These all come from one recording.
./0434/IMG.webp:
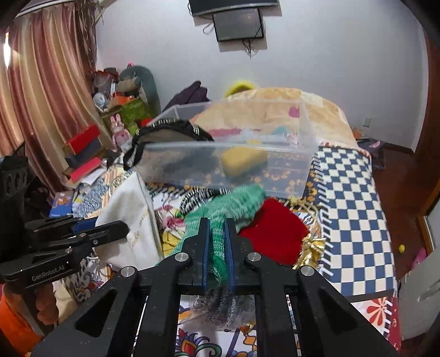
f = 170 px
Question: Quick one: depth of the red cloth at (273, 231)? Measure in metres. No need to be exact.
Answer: Approximately 0.14 metres

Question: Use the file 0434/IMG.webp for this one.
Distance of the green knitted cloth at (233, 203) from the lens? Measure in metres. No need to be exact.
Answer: Approximately 0.15 metres

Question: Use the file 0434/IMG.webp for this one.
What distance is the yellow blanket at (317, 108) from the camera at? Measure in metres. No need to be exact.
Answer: Approximately 0.65 metres

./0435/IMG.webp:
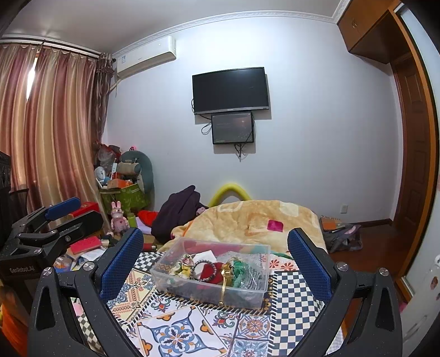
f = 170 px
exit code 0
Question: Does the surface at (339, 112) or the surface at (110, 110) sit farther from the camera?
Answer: The surface at (110, 110)

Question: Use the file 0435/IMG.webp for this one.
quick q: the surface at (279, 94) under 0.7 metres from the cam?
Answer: No

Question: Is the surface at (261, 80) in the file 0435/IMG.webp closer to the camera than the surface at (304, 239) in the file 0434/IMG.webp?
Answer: No

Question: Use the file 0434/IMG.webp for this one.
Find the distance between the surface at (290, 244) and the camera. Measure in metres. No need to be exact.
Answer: Approximately 0.13 metres

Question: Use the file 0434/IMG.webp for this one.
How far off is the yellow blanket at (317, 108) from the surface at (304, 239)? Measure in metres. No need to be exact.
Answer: Approximately 0.73 metres

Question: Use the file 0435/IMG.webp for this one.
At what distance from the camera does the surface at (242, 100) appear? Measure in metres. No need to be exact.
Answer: Approximately 1.50 metres

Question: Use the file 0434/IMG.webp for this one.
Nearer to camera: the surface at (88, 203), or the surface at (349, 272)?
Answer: The surface at (349, 272)

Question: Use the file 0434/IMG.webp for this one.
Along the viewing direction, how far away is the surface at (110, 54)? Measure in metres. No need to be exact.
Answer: Approximately 1.36 metres

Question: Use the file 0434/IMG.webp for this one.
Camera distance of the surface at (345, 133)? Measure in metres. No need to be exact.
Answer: Approximately 0.56 metres

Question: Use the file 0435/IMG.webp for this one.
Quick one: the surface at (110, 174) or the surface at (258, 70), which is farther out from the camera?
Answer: The surface at (110, 174)

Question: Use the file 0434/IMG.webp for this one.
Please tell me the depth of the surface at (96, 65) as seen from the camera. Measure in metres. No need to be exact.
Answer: Approximately 1.39 metres

